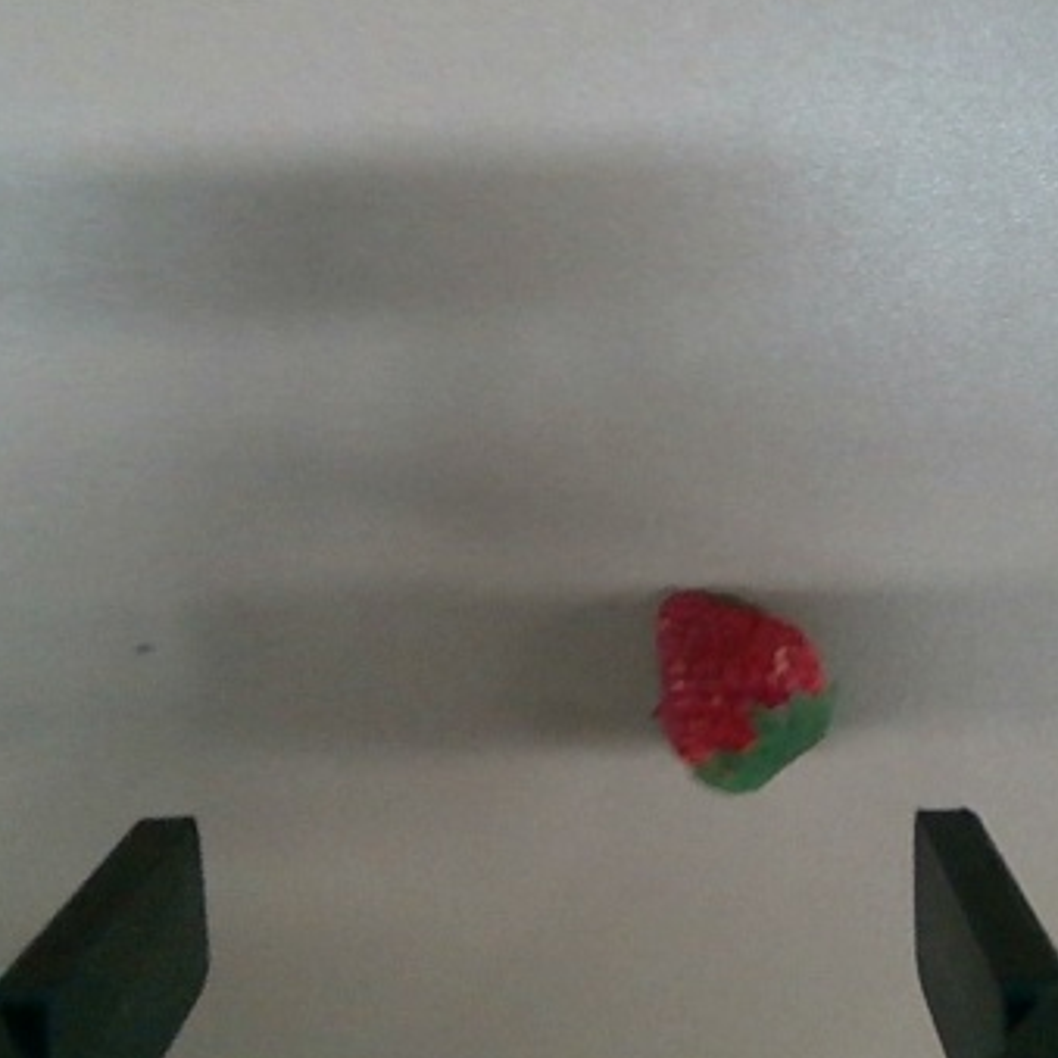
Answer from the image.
depth reading for the red strawberry (metres) = 0.21
width across the red strawberry (metres) = 0.03
